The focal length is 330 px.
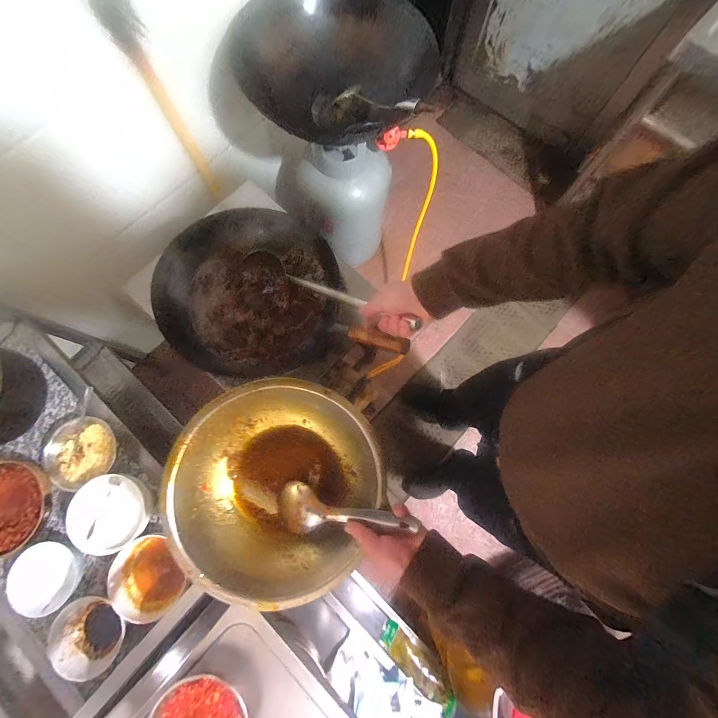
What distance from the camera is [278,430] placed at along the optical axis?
21.35 inches

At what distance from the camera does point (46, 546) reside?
2.105 ft

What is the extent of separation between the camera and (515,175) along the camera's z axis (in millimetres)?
1676

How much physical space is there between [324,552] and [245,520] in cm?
13.3

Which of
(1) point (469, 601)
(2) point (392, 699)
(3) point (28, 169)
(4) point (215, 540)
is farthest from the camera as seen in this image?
(3) point (28, 169)

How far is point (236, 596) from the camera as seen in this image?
438 millimetres

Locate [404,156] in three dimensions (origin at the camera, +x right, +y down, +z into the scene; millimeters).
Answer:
(207, -917, 1484)

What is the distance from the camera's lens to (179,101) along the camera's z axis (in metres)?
1.311

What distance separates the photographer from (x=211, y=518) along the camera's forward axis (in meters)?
0.486

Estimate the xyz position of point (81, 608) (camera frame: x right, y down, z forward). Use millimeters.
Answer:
(-523, 469, 616)

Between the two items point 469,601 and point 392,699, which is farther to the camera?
point 392,699

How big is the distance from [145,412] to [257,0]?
1.080 metres

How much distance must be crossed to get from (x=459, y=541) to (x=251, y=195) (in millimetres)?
1389

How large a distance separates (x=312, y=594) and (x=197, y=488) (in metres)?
0.224

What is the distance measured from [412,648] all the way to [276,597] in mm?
891

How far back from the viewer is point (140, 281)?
0.825 m

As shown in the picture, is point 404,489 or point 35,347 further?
point 404,489

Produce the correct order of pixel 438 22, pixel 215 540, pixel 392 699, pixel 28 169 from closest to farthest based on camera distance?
pixel 215 540, pixel 392 699, pixel 28 169, pixel 438 22

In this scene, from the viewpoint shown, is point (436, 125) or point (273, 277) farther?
point (436, 125)

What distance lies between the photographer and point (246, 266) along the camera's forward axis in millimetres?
745

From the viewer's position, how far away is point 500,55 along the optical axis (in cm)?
148.4

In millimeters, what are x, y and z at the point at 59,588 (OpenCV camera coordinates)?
(-585, 448, 639)

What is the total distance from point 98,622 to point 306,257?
2.824ft
